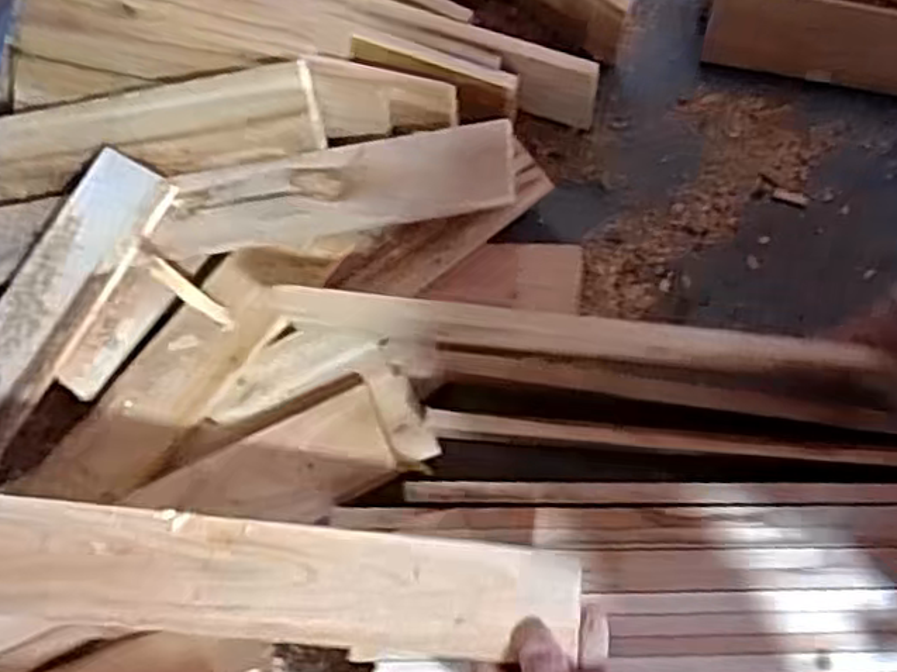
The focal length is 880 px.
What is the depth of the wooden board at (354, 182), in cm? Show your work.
Opposite edges: (153, 232), (514, 166)
Physical span ≈ 28.1 cm
Apparent span = √((514 - 153)² + (232 - 166)²) = 367 px
Distance = focal length · physical span / apparent span = 880 · 28.1 / 367 = 67.4 cm
